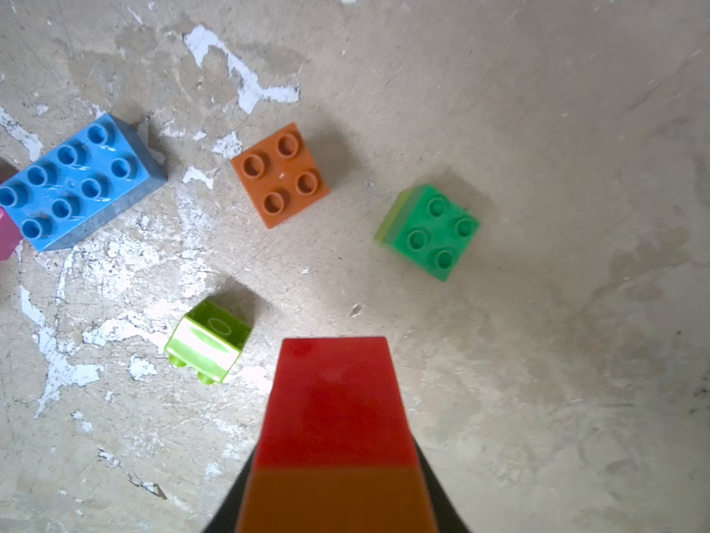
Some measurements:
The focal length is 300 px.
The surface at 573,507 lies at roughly 9.1 in from the camera.
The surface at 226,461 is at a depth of 7.1 in.
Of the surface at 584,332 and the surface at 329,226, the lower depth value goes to the surface at 329,226.
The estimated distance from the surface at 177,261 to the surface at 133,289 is 1.1 in.
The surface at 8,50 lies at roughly 5.2 in from the camera.
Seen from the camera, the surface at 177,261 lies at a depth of 6.3 in.
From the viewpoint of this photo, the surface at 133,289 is 6.2 in away.
